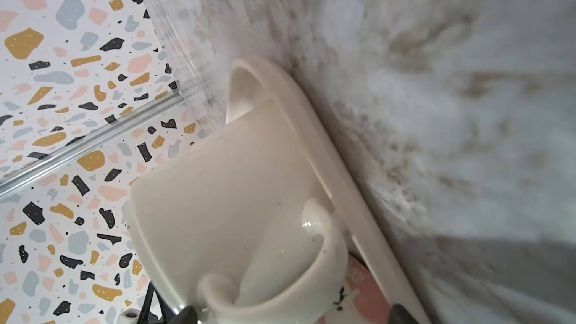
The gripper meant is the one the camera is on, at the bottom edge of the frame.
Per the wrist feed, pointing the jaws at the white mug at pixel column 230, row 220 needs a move up.
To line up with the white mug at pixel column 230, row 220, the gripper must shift left.
